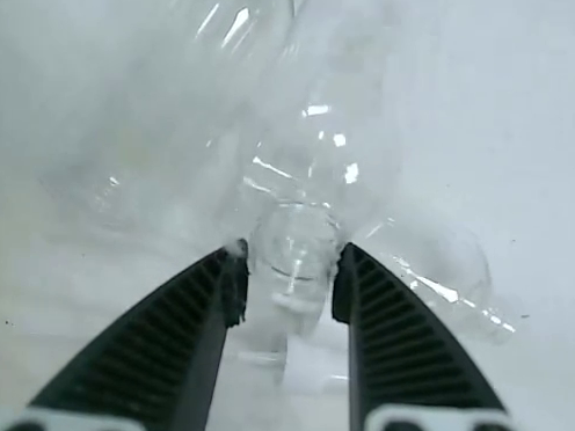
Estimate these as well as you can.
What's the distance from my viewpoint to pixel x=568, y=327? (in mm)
218
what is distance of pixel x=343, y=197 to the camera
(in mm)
203
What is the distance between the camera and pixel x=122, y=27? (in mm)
195
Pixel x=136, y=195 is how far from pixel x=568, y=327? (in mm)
184
